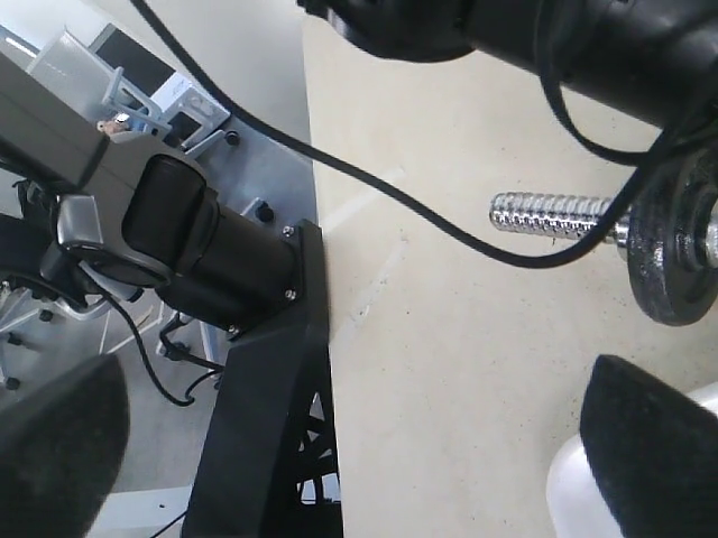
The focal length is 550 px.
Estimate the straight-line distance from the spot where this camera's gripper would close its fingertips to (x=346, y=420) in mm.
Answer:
293

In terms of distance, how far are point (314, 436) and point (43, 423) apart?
0.377m

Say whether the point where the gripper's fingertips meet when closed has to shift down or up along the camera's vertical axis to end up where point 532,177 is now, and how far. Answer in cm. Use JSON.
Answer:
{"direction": "up", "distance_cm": 8.1}

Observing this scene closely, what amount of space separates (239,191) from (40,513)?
8.538ft

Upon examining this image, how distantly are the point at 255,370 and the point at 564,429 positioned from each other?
0.847 ft

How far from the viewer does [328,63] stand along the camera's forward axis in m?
0.688

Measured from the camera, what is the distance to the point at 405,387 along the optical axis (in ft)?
1.246

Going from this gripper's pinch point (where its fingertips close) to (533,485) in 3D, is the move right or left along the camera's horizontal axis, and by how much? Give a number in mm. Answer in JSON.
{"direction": "right", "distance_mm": 94}

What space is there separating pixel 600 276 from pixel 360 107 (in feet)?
1.122

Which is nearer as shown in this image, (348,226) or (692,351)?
(692,351)

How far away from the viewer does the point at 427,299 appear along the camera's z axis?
40.5cm

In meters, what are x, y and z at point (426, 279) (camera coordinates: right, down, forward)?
(0.052, 0.026, 0.415)

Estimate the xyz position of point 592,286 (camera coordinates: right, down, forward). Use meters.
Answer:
(0.140, 0.024, 0.330)

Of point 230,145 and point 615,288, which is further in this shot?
point 230,145

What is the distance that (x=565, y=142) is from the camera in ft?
1.293

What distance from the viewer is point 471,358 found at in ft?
1.175

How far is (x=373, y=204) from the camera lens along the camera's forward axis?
19.67 inches

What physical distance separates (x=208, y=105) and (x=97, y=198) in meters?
2.969

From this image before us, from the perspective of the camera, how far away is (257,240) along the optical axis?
0.457m

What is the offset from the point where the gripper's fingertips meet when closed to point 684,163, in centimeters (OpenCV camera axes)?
(10.1, -5.7, 5.2)

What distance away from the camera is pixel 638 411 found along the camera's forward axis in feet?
0.315

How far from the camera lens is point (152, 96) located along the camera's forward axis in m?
3.236

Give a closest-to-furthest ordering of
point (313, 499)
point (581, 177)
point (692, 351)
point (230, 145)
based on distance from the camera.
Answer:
point (692, 351), point (581, 177), point (313, 499), point (230, 145)

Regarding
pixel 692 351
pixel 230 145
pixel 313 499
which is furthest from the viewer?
pixel 230 145

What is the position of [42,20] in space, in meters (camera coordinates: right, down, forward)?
(-1.724, -1.232, 3.051)

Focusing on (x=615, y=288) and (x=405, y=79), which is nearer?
(x=615, y=288)

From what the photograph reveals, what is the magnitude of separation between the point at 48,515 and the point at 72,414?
1.6 cm
